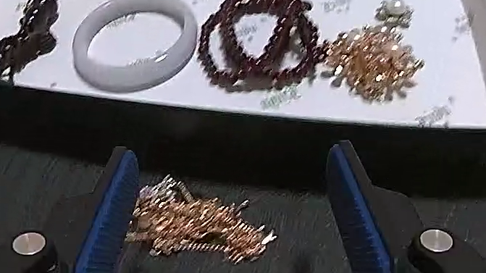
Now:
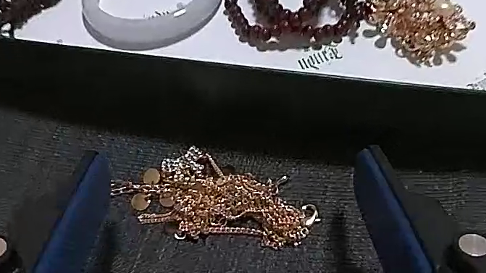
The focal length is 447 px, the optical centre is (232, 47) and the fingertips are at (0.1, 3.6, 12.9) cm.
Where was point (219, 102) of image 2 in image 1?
[190, 138]
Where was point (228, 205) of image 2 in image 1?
[196, 226]
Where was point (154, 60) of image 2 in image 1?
[135, 103]
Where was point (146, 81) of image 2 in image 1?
[128, 121]
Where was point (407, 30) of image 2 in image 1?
[360, 71]
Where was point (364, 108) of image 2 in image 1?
[318, 143]
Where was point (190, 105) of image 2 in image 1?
[164, 141]
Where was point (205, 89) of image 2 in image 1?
[178, 127]
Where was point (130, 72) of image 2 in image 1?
[114, 113]
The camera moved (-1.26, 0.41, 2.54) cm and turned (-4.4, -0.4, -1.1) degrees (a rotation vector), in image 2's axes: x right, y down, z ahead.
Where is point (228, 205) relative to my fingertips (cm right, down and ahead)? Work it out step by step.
Same point in image 1: (196, 226)
Lens distortion: too large to triangulate
Estimated depth ≈ 13.8 cm
Right of the camera ≈ -0.1 cm
Down from the camera ≈ 5.1 cm
Offset = (right, down, depth) - fingertips = (-0.1, 5.1, 13.8) - (0.1, 3.6, 12.9) = (-0.2, 1.5, 0.9) cm
Between the fingers? maybe
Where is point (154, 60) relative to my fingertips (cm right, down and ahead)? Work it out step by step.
Same point in image 1: (135, 103)
Lens distortion: too large to triangulate
Estimated depth ≈ 13.9 cm
Right of the camera = (x - centre x) × depth / focal length = (154 - 232) × 13.9 / 447 = -2.4 cm
Down from the camera = (y - centre y) × depth / focal length = (60 - 47) × 13.9 / 447 = 0.4 cm
Offset = (right, down, depth) - fingertips = (-2.4, 0.4, 13.9) - (0.1, 3.6, 12.9) = (-2.5, -3.2, 1.0) cm
Between the fingers? no
